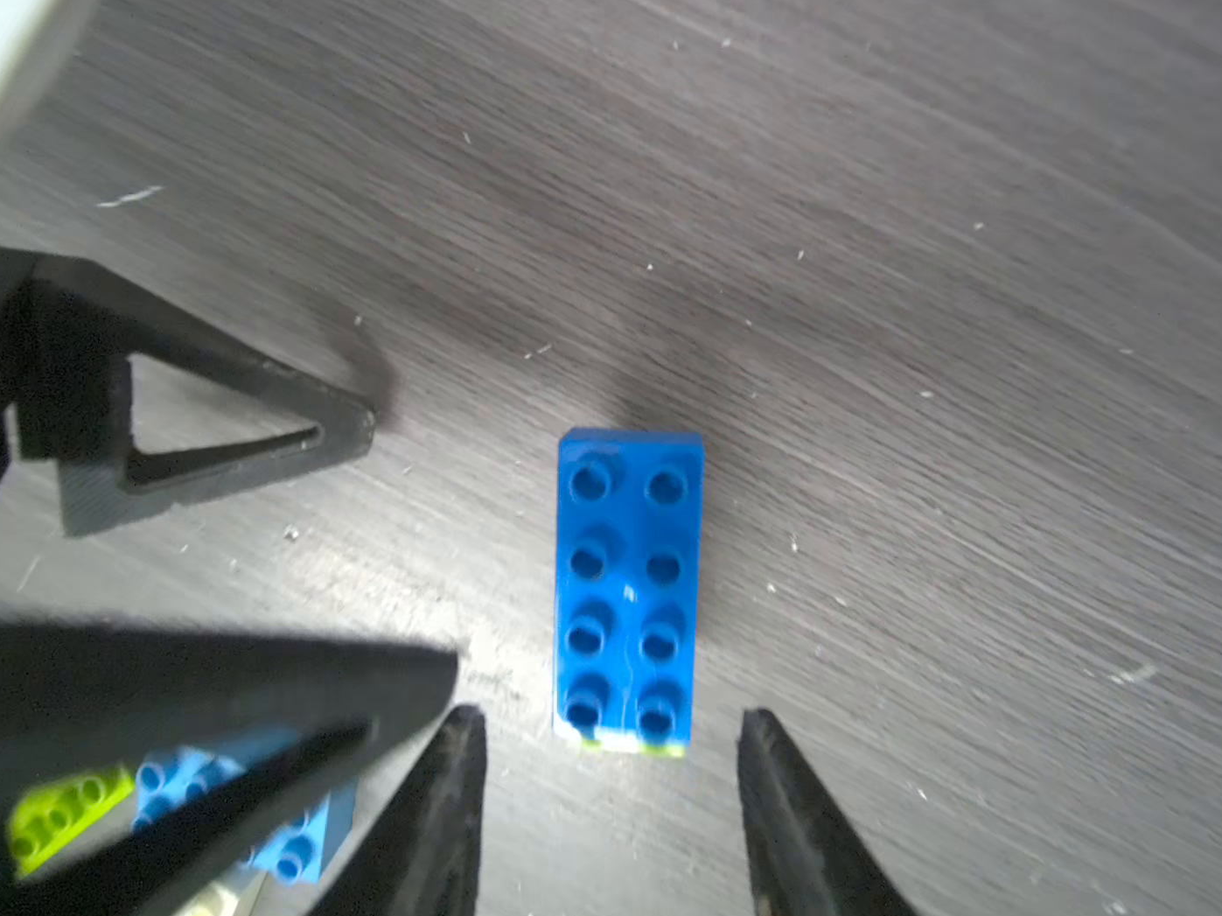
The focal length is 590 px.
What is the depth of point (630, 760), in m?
0.19
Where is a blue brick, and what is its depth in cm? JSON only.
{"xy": [628, 475], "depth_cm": 12.6}
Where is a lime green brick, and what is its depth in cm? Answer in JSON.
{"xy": [45, 821], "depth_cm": 19.3}
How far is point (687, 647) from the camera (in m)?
0.13
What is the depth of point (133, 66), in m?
0.19
